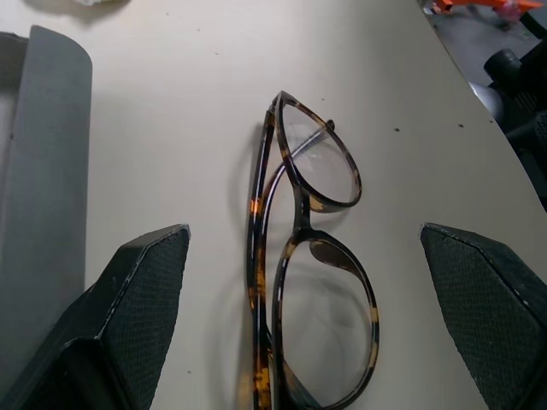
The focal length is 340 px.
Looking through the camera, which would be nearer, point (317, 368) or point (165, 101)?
point (317, 368)

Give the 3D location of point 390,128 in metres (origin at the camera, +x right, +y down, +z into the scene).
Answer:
(0.058, -0.040, 0.167)

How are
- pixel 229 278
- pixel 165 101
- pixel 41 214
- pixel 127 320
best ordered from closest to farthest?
pixel 127 320 < pixel 41 214 < pixel 229 278 < pixel 165 101

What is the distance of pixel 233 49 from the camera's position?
0.594 feet

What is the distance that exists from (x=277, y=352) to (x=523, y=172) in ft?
0.493

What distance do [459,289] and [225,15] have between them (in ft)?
0.618

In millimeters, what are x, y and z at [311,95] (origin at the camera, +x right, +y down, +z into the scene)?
(19, -57, 171)

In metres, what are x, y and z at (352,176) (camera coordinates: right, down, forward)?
(0.035, -0.014, 0.149)

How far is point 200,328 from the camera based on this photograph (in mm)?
111

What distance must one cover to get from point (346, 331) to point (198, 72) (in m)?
0.138

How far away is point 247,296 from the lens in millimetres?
118

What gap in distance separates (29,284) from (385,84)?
18.0 centimetres

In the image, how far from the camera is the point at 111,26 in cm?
17.8

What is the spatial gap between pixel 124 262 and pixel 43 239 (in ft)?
0.119

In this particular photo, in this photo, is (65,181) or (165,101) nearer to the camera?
(65,181)

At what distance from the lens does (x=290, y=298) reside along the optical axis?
0.119m

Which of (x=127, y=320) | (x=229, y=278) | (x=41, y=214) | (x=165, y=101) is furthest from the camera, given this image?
(x=165, y=101)

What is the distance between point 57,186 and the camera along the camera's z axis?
4.00 inches

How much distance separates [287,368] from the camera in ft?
0.354

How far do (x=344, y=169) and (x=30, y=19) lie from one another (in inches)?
7.04

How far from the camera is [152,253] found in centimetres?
7.5

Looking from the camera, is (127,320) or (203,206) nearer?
(127,320)

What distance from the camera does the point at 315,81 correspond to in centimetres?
17.6
